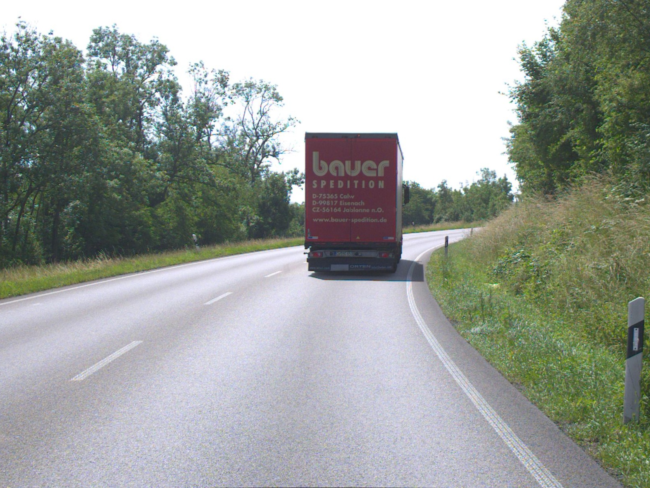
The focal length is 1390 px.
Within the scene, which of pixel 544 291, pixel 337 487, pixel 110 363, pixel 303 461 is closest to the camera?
pixel 337 487

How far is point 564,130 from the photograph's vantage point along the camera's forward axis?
44408 mm

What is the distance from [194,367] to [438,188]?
2364 cm

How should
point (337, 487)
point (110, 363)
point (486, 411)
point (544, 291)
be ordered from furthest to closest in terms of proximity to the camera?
point (544, 291) > point (110, 363) > point (486, 411) > point (337, 487)

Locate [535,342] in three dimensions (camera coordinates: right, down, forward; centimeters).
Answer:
(258, 120, 1709)

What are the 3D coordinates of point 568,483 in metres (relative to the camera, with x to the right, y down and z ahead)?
(1.45, 1.41, 8.28)

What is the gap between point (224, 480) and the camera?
839 centimetres

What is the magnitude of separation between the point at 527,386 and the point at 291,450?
439cm

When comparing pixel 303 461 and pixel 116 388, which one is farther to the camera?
pixel 116 388

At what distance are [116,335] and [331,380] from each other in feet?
18.9

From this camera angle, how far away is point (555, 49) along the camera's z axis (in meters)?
46.0

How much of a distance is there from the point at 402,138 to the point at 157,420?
27.3 meters

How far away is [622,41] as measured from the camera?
28514 millimetres

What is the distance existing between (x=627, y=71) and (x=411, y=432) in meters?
24.5

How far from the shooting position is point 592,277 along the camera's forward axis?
22.4m

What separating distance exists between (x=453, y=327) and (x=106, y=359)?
6.52 meters

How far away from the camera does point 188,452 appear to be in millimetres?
9303

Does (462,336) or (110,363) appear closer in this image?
(110,363)

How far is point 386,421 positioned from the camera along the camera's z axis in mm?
10872

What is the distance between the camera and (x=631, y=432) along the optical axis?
33.3ft

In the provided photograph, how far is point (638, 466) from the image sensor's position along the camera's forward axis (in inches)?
342

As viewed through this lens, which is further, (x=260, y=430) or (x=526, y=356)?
(x=526, y=356)

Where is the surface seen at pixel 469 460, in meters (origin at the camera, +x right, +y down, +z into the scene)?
(0.94, 1.41, 9.11)
